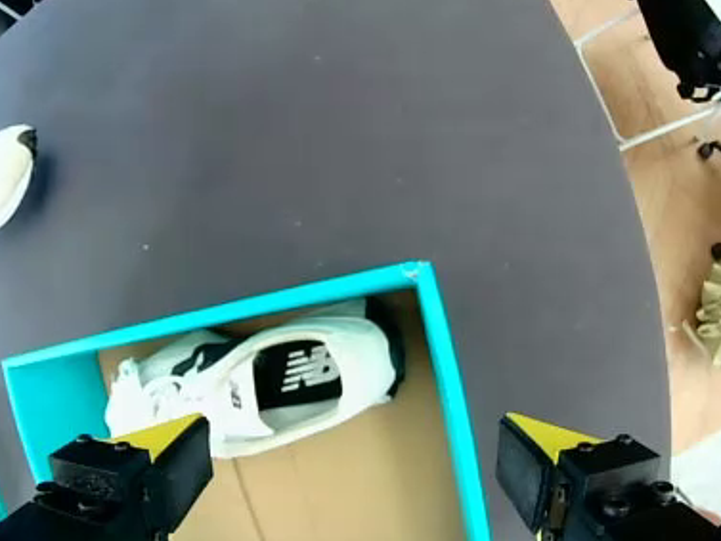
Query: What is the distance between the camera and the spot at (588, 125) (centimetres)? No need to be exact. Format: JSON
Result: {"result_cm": 34}
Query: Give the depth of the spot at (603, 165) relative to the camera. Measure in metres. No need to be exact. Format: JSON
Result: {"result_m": 0.34}
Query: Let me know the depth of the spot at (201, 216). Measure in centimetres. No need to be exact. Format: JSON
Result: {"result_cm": 38}
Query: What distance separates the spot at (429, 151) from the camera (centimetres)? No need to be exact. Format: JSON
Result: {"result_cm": 36}
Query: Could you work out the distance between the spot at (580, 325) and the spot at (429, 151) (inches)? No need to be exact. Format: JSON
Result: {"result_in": 8}
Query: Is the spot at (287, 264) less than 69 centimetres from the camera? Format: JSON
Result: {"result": true}
